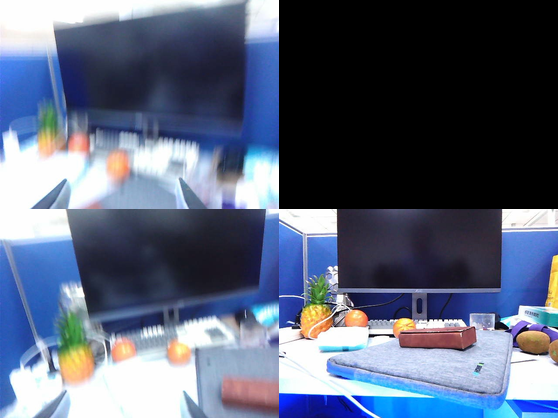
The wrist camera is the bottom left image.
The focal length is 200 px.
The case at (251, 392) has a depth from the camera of 42.1 centimetres.
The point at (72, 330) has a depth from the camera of 56.2 centimetres.
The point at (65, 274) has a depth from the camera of 71.2 centimetres.
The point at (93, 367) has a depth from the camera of 61.3 centimetres.
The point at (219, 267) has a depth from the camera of 66.1 centimetres.
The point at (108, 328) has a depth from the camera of 79.9 centimetres.
